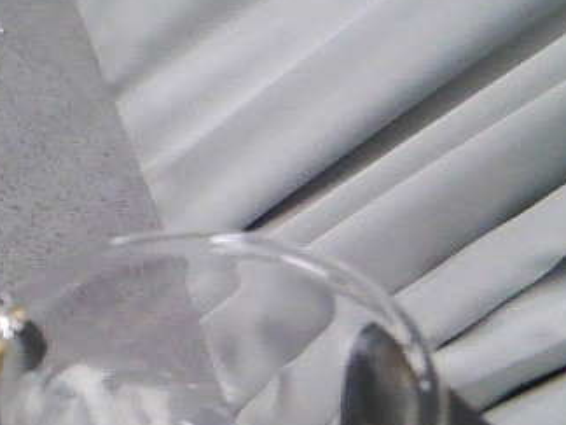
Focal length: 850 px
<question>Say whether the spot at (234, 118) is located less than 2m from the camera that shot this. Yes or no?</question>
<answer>yes</answer>
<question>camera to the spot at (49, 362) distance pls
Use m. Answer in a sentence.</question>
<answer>The camera's distance to the spot at (49, 362) comes out to 0.106m.</answer>
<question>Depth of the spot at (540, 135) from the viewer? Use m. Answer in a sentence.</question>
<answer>The z-distance from the camera to the spot at (540, 135) is 0.569m.</answer>
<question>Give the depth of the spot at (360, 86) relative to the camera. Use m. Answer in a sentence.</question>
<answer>In camera coordinates, the spot at (360, 86) has a depth of 0.642m.</answer>
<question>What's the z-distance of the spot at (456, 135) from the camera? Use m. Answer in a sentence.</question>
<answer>In camera coordinates, the spot at (456, 135) has a depth of 0.595m.</answer>
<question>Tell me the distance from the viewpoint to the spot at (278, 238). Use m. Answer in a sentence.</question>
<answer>In this image, the depth of the spot at (278, 238) is roughly 0.653m.</answer>
